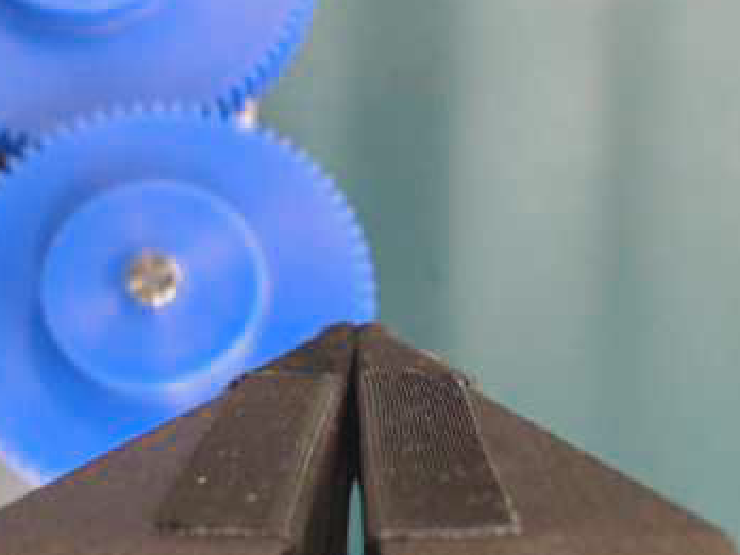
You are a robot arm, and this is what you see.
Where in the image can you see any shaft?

(152,277)

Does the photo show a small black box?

No

